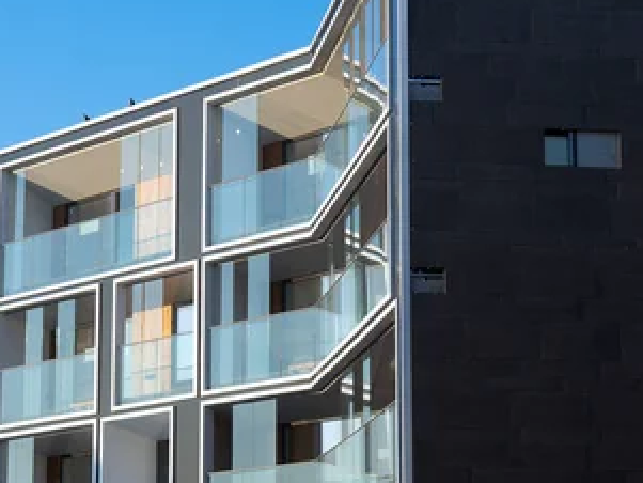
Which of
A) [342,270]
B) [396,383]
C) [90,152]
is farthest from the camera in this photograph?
[90,152]

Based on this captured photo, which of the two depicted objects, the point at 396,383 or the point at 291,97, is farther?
the point at 291,97

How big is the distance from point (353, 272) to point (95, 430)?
899cm

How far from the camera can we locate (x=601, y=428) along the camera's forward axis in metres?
28.2

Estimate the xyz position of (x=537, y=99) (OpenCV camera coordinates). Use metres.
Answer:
(3.06, -2.01, 29.19)

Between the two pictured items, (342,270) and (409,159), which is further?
(342,270)

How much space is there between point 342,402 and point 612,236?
26.7 ft

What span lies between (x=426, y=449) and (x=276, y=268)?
1052cm

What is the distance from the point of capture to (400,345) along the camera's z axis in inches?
1118

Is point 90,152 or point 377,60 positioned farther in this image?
point 90,152

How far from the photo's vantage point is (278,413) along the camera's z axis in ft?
122

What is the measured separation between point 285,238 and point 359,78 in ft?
15.0

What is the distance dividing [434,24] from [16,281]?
50.4ft

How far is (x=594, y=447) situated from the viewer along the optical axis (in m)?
28.1

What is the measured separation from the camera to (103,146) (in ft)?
134

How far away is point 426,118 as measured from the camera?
2901 centimetres

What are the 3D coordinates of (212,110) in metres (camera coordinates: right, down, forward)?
(-2.06, -2.48, 38.65)

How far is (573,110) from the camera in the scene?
95.8ft

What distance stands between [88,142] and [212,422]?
6.82m

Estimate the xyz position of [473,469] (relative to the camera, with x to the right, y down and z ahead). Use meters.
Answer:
(2.06, 3.10, 27.92)

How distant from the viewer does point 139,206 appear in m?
39.8

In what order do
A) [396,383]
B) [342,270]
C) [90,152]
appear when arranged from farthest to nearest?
[90,152] → [342,270] → [396,383]

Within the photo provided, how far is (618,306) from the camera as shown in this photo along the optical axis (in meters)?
28.6
